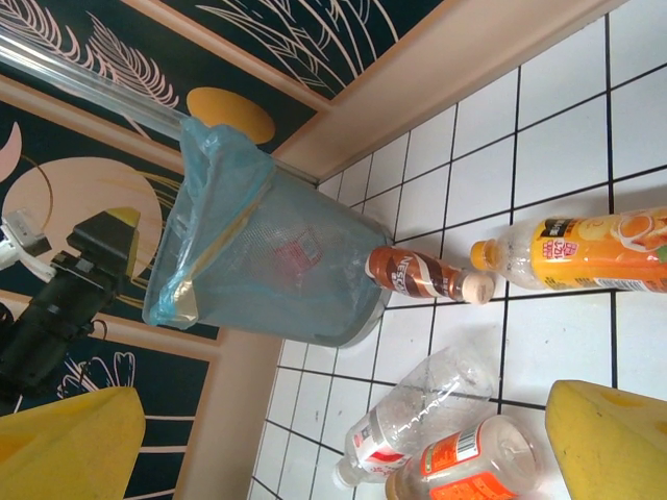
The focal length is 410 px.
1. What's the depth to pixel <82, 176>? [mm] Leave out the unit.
752
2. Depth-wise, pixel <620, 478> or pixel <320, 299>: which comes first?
pixel <620, 478>
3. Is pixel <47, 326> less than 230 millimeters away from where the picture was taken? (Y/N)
N
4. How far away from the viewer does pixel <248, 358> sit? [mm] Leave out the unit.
859
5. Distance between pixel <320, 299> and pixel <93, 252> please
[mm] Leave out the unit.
268
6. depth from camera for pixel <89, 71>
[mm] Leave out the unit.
751
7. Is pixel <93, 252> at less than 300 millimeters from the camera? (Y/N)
N
